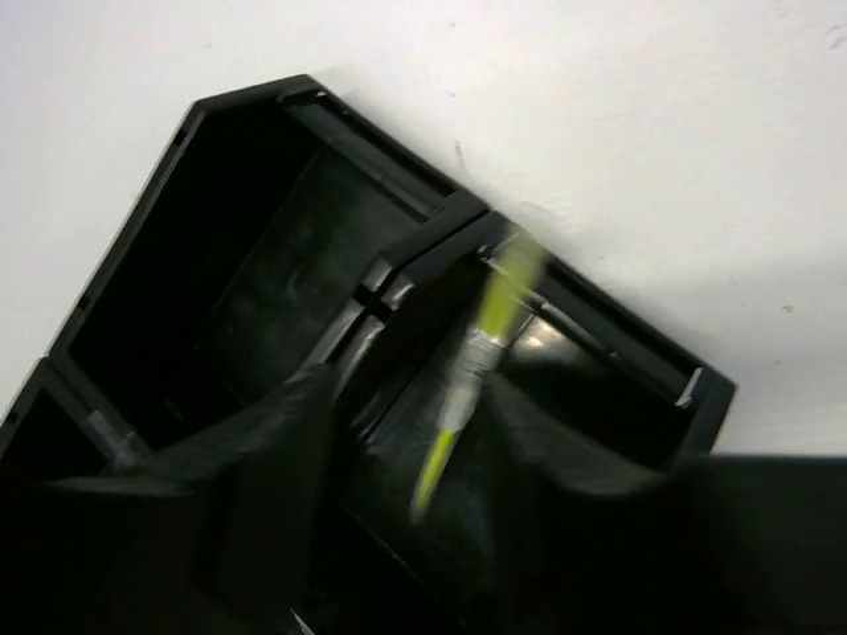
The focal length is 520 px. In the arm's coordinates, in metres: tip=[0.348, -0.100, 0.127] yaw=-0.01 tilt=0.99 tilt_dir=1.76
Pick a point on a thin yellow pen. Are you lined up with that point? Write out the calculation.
Thin yellow pen: at (477, 357)
Going straight down, the gripper lands at: (479, 374)
Gap right in the image ≈ 0.003 m
Gap up in the image ≈ 0.008 m
Image right, in the arm's axes = (cos(yaw), sin(yaw)) = (cos(-0.01), sin(-0.01)) = (1.000, -0.010)
Image up, in the arm's axes = (-sin(yaw), cos(yaw)) = (0.010, 1.000)
Move = gap right · image right + gap up · image up = 0.003 · (1.000, -0.010) + 0.008 · (0.010, 1.000) = (0.003, 0.008) m
New position = tip + move = (0.348, -0.100) + (0.003, 0.008) = (0.351, -0.092) m
Length of the move = √(0.003² + 0.008²) = 0.009 m
Lined up (within 0.02 m)? 0.009 < 0.02, so yes
